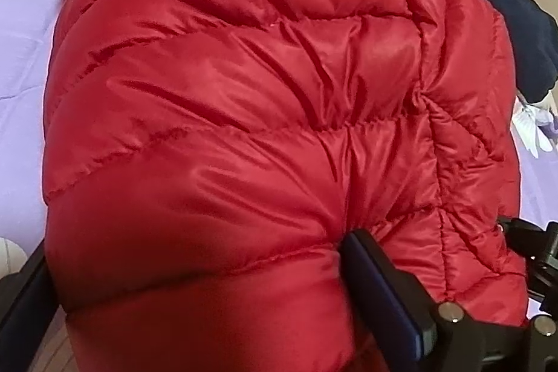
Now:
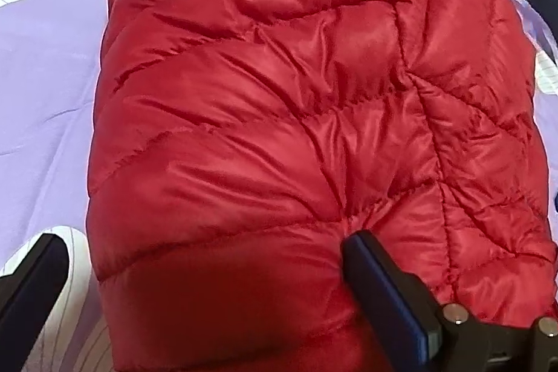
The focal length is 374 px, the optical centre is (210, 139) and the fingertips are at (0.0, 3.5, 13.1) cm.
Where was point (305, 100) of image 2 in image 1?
[327, 114]
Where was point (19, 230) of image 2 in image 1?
out of view
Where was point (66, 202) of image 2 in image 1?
out of view
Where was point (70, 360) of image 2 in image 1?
out of view
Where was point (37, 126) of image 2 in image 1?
out of view
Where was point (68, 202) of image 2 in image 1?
[2, 207]
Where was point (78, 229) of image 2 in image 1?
[14, 241]
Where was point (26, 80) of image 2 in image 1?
out of view
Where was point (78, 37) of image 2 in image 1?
[18, 14]
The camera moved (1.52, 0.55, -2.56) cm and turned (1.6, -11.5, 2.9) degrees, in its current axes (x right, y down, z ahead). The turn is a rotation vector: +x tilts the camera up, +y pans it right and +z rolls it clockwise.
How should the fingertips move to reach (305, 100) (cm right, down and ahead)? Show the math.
Same point in image 1: (327, 114)
Lens distortion: small
With the camera's turn undone = (327, 114) rotated by (-1.6, 11.5, -2.9) degrees = (415, 114)
Disparity in x = 415 - 305 = 110 px
Pixels from centre = 415 - 210 = 205 px
Depth = (focal length * move right - pixels from centre * move ahead) / disparity = (374 * 1.52 - 205 * (-2.56)) / 110 = (568.48 - (-524.8)) / 110 = 1093.28 / 110 = 9.9 cm
Right of the camera = (x - centre x) * depth / focal length = (305 - 210) * 9.9 / 374 = 2.5 cm
Down from the camera = (y - centre y) * depth / focal length = (100 - 139) * 9.9 / 374 = -1.0 cm
Offset = (right, down, depth) - fingertips = (2.5, -1.0, 9.9) - (0.0, 3.5, 13.1) = (2.5, -4.5, -3.2) cm
If I closed now, would that point be between the fingertips? no
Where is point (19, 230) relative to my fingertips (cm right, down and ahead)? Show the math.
Same point in image 1: out of view, so can't triangulate
Depth by eye: about 17.6 cm
Right of the camera: about -10.1 cm
Down from the camera: about 4.9 cm
Offset = (right, down, depth) - fingertips = (-10.1, 4.9, 17.6) - (0.0, 3.5, 13.1) = (-10.1, 1.4, 4.5) cm
If I closed now, would that point be between the fingertips? no
